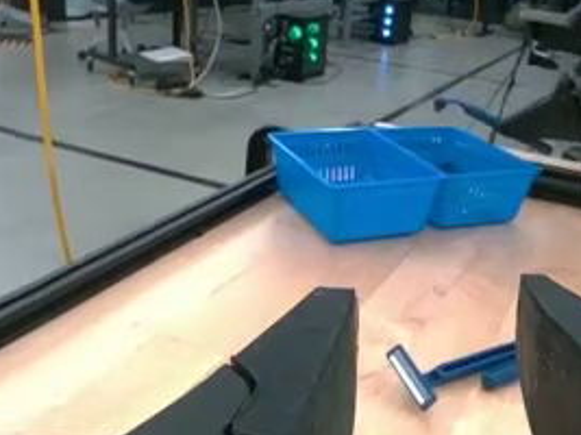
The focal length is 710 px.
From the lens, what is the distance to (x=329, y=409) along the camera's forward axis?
0.079 m

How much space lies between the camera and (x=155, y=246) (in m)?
0.555

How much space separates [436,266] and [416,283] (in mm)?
35

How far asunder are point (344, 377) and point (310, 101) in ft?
13.788

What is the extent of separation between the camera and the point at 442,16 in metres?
4.950

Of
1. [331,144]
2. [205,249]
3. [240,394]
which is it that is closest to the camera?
[240,394]

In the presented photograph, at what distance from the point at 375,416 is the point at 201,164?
9.168ft

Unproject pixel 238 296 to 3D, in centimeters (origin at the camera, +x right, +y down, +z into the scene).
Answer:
(-3.5, 5.5, 50.2)

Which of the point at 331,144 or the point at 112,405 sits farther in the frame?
the point at 331,144

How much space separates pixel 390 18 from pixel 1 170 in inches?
116.40

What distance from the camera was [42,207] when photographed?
272.5cm

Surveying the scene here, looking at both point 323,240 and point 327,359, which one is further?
point 323,240

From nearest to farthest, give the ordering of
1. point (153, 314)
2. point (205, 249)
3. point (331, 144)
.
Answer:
point (153, 314), point (205, 249), point (331, 144)

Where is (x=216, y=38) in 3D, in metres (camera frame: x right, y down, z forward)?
(-0.460, -1.145, 4.509)

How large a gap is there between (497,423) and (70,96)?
12.984 feet

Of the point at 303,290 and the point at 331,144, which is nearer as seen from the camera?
the point at 303,290

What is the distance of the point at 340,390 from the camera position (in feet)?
0.277

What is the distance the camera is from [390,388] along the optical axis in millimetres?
410

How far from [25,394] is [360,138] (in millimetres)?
401

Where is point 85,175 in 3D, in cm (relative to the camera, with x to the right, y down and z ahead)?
(-83.3, -17.9, 301.5)

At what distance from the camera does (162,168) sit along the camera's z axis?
3068 millimetres

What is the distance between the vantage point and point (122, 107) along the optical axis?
12.676 feet

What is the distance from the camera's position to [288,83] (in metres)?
4.617
